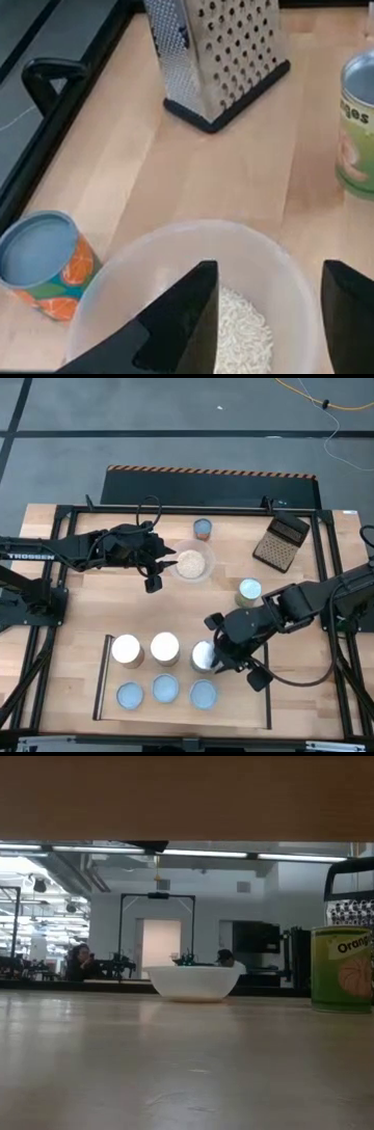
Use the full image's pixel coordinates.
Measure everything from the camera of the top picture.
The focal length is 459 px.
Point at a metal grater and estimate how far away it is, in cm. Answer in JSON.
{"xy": [210, 24], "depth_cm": 38.5}
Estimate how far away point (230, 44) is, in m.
0.412
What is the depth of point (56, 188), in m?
0.439
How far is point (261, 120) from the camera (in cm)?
45.0
